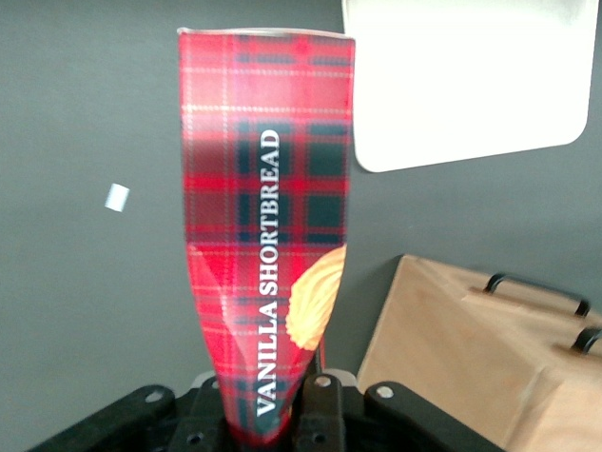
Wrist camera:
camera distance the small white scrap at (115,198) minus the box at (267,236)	44.5 cm
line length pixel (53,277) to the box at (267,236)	59.1 cm
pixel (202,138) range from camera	8.1 cm
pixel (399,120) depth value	54.1 cm
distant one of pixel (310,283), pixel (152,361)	pixel (152,361)
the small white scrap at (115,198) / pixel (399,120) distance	42.7 cm
